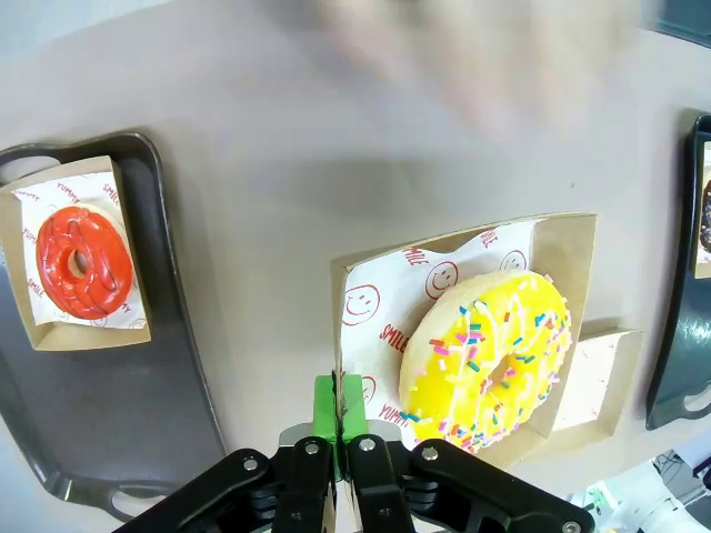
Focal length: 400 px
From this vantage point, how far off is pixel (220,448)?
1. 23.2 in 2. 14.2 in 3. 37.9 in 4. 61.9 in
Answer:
2. 14.2 in
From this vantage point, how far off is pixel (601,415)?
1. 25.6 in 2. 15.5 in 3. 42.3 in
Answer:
2. 15.5 in
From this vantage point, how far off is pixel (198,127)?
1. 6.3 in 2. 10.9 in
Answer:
2. 10.9 in
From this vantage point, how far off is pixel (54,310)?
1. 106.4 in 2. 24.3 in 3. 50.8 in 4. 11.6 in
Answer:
4. 11.6 in
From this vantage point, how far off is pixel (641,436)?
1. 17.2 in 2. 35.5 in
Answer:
1. 17.2 in
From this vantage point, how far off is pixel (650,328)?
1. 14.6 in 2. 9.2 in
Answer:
1. 14.6 in
